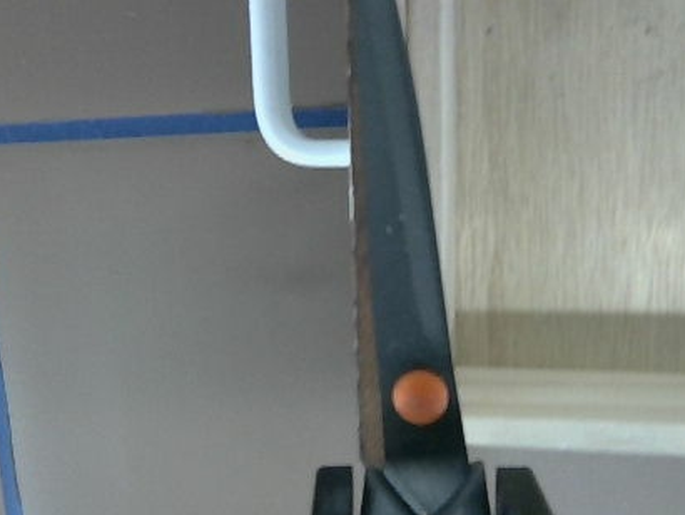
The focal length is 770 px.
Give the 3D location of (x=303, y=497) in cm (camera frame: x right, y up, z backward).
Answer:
(-2.0, -12.4, -39.6)

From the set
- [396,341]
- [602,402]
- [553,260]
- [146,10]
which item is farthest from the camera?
[146,10]

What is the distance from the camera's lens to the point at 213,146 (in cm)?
38.4

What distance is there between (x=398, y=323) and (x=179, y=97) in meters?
0.278

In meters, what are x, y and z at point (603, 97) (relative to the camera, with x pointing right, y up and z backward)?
(0.097, 0.059, -0.285)

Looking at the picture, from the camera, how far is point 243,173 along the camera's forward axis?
0.383m

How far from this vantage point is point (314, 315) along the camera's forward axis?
38.5 cm

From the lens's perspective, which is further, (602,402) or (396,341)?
(602,402)

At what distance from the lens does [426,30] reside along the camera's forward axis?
0.744ft

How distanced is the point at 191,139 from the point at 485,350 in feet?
0.594

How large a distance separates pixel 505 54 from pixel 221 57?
15.5 cm

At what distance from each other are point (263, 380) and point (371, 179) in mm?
268

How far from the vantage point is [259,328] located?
0.390 meters

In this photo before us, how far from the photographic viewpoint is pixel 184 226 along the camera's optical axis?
389 millimetres

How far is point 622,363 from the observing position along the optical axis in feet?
0.982

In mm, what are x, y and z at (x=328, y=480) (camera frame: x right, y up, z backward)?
(-3, -44, -149)

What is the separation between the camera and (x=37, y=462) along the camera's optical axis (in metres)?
0.412

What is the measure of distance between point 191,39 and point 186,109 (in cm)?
3.3

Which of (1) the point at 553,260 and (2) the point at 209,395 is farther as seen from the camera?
(2) the point at 209,395

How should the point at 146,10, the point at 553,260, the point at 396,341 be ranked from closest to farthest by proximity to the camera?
the point at 396,341 < the point at 553,260 < the point at 146,10

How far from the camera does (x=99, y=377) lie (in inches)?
15.87

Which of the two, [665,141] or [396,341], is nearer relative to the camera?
[396,341]

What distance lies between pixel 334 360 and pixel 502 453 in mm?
95
